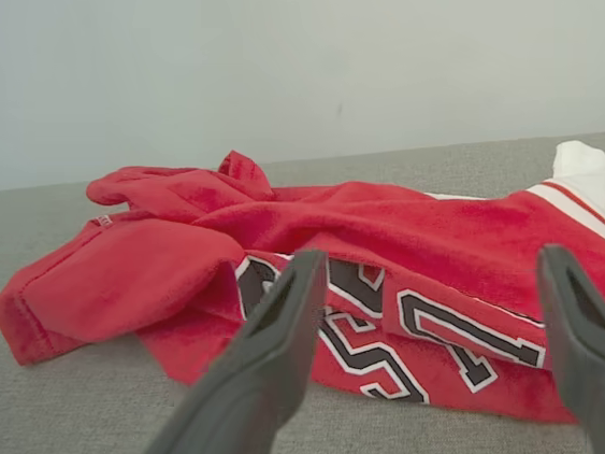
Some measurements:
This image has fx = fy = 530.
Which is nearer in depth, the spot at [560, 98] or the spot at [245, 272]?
The spot at [245, 272] is the nearer one.
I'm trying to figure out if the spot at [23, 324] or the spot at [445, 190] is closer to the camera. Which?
The spot at [23, 324], by the look of it.
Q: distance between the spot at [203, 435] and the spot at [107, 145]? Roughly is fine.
I'd say 722 mm.
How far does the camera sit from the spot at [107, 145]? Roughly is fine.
Around 748 mm.
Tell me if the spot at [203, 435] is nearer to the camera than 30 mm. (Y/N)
N
